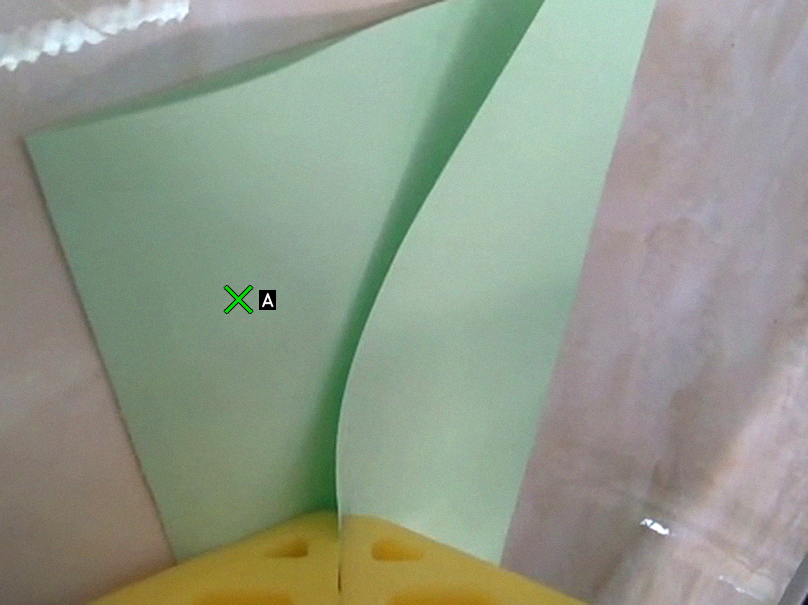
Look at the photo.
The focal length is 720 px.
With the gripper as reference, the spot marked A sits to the left.
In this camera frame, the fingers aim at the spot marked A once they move up.
